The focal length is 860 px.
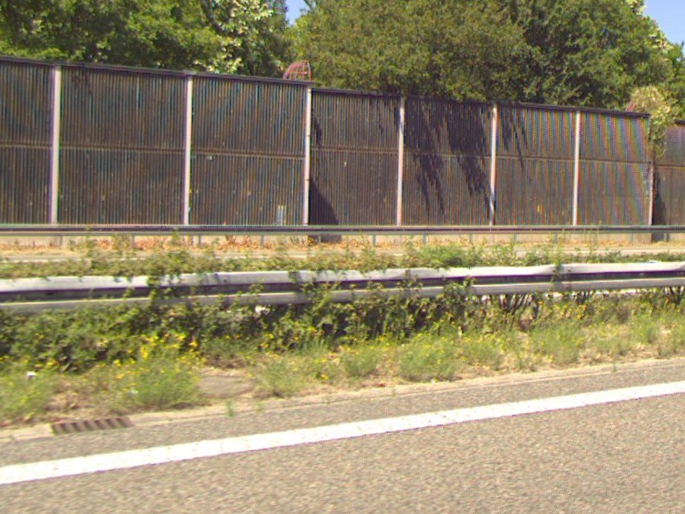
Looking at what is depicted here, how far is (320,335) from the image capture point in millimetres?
8137

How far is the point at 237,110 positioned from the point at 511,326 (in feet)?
68.8

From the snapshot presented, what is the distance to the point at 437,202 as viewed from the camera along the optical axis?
3304 centimetres

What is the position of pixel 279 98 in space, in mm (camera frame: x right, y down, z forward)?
(-2085, -5086, 28813)

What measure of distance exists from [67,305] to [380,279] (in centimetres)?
294

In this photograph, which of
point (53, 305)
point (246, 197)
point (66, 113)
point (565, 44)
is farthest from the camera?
point (565, 44)

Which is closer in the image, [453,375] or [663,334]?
[453,375]

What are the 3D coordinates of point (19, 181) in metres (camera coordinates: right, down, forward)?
(-9.48, -2.20, 26.24)

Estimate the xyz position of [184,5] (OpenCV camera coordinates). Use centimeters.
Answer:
(-609, -937, 3357)

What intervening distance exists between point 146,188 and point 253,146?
3.70 metres

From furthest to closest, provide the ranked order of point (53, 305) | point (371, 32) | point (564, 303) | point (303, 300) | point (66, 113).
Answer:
point (371, 32)
point (66, 113)
point (564, 303)
point (303, 300)
point (53, 305)

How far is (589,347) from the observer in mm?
8286

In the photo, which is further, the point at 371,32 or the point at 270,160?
the point at 371,32

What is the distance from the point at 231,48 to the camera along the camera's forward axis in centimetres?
4746

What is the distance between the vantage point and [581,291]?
33.1ft

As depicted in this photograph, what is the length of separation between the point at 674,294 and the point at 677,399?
4.39 metres

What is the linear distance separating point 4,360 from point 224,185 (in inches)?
859

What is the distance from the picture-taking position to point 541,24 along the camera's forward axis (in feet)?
122

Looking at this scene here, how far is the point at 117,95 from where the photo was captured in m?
27.2

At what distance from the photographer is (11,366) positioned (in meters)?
6.47

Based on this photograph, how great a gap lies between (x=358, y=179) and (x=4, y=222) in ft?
41.2

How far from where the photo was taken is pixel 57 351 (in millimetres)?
7208

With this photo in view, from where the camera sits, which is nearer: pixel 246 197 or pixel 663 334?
pixel 663 334
